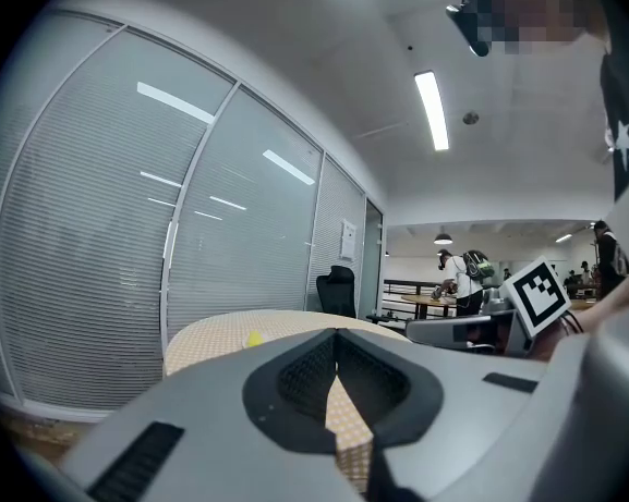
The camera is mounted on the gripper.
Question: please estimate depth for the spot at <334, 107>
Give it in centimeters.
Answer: It's about 178.8 cm away.

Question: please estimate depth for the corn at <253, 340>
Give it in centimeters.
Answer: It's about 52.7 cm away.

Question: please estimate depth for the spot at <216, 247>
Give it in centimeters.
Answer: It's about 91.6 cm away.

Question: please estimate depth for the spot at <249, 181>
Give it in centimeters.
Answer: It's about 105.7 cm away.

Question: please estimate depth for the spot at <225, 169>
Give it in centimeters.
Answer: It's about 92.4 cm away.

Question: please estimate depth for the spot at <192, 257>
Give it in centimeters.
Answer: It's about 81.5 cm away.

